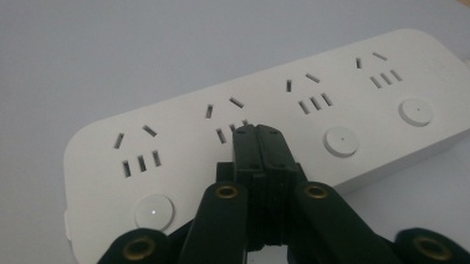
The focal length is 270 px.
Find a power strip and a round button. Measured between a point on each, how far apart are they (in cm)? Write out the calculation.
Power strip: pixel (372, 103), depth: about 13.0 cm
Round button: pixel (153, 211), depth: about 10.3 cm
Gap across the image: about 10.8 cm
Depth gap = 13.0 - 10.3 = 2.7 cm
Total distance = sqrt(gap across the image^2 + depth gap^2) = sqrt(10.8^2 + 2.7^2) = 11.1 cm
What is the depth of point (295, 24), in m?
0.206
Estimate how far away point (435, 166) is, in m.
0.150
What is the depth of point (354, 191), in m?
0.140
